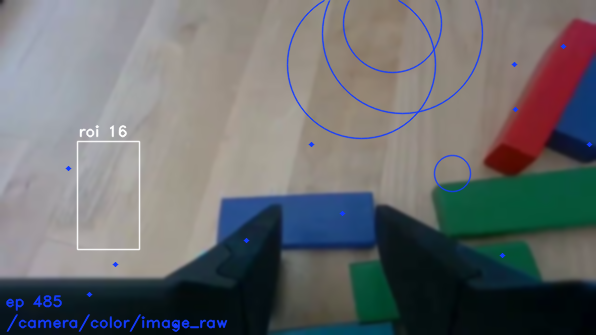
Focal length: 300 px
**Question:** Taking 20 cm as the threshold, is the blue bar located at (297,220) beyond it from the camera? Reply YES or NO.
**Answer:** NO

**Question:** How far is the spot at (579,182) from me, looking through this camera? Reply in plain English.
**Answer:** 12.8 cm from the camera.

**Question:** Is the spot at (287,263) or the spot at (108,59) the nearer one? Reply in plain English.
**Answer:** It looks like the spot at (287,263) is nearer.

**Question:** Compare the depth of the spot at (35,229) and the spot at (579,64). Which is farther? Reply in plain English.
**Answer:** The spot at (35,229) is the farther one.

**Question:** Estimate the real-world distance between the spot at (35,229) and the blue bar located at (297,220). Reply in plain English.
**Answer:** About 16.4 cm.

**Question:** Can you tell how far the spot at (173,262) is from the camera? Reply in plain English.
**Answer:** Looks like 15.9 cm.

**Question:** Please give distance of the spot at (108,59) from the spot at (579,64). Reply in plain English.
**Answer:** ~28.1 cm

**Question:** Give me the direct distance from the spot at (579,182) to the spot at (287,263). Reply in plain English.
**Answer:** They're about 13.4 cm apart.

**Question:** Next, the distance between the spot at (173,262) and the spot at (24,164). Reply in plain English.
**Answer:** Estimated: 13.5 cm.

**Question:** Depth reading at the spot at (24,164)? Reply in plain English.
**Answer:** Looks like 19.9 cm.

